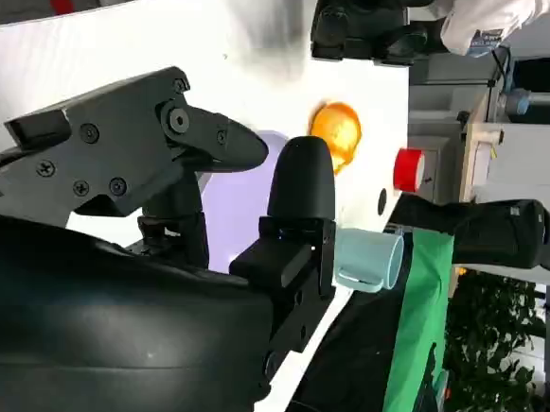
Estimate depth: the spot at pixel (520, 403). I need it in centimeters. 374.0 cm
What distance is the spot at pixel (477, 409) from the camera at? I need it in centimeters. 389.7 cm
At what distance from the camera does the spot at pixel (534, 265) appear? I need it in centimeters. 129.8 cm
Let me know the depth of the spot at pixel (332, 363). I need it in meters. 0.937 m
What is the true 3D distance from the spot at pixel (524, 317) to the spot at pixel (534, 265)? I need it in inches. 137.3 in
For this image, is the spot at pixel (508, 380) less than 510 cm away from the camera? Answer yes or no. yes
